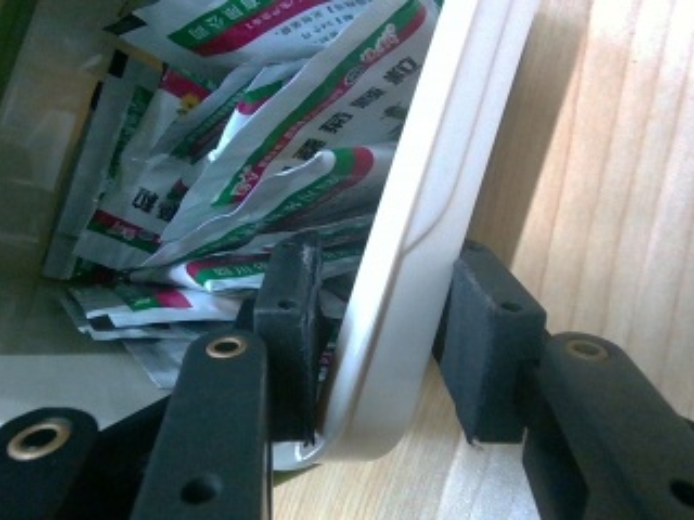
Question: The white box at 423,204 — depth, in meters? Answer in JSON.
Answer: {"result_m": 0.085}

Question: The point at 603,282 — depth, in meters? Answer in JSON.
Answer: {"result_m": 0.110}

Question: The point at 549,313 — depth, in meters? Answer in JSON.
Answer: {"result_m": 0.118}

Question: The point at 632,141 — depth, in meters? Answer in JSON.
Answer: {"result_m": 0.114}

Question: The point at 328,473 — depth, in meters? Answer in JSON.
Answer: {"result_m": 0.159}

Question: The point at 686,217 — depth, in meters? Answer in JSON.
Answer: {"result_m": 0.101}

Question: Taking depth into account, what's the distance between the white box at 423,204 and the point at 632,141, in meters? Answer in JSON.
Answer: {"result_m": 0.064}

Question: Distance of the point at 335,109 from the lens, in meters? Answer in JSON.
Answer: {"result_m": 0.128}

